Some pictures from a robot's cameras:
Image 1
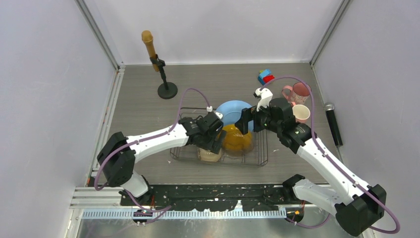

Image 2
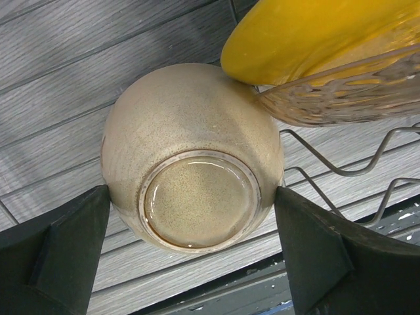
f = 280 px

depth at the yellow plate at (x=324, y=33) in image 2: 8.7 cm.
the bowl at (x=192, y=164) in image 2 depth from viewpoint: 12.0 cm.
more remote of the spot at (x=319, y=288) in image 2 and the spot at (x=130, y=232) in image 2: The spot at (x=130, y=232) in image 2.
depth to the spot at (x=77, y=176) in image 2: 21.1 cm.
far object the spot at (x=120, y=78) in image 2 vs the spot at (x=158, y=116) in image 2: The spot at (x=120, y=78) in image 2.
